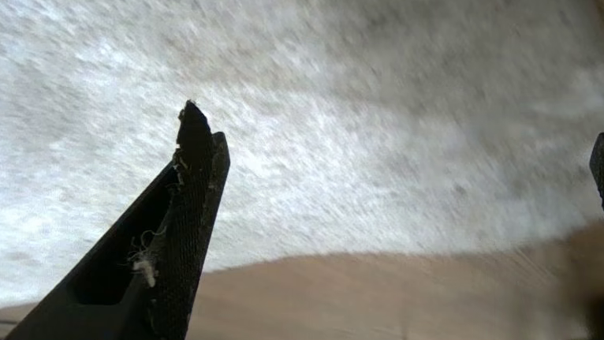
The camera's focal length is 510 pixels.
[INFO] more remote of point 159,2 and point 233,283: Point 233,283
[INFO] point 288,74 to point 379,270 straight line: 27.2cm
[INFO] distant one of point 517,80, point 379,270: Point 379,270
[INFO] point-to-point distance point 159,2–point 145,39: 2.3cm
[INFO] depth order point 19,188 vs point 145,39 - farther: Point 19,188
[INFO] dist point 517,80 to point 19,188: 31.7cm
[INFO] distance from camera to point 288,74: 22.1cm
